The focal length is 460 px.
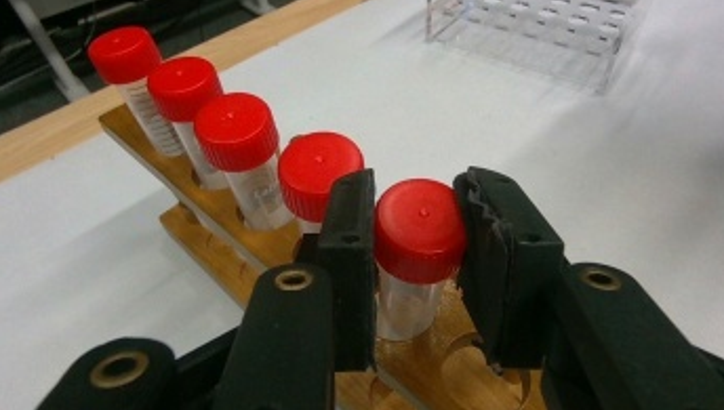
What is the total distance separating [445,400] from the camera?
114mm

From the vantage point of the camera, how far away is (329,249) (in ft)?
0.234

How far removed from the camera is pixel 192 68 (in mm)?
140

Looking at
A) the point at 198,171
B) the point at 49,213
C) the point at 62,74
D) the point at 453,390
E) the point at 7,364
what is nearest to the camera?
the point at 453,390

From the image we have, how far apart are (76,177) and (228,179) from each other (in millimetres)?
238

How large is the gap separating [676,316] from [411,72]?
0.250m

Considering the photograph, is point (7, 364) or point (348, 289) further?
point (7, 364)

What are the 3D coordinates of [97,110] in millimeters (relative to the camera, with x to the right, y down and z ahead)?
(-229, -82, 401)

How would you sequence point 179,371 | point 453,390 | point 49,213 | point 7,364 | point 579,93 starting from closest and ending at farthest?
point 179,371 → point 453,390 → point 7,364 → point 49,213 → point 579,93

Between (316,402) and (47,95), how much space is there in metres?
1.856

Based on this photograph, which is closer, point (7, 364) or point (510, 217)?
point (510, 217)

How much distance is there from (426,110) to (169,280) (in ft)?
0.672

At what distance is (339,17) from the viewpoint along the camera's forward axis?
0.440 m

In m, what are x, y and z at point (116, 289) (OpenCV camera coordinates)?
(-0.132, 0.045, 0.251)

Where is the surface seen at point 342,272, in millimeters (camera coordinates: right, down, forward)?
(-3, 11, 72)

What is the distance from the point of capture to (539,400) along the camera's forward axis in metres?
0.112

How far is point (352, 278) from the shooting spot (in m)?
0.073

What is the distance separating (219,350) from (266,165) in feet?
0.228

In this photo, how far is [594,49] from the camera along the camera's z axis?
0.313 meters

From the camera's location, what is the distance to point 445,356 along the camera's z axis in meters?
0.120

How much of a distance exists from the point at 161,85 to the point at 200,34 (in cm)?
180.1

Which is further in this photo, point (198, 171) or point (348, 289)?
point (198, 171)

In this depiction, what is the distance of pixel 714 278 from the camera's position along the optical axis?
22.3cm
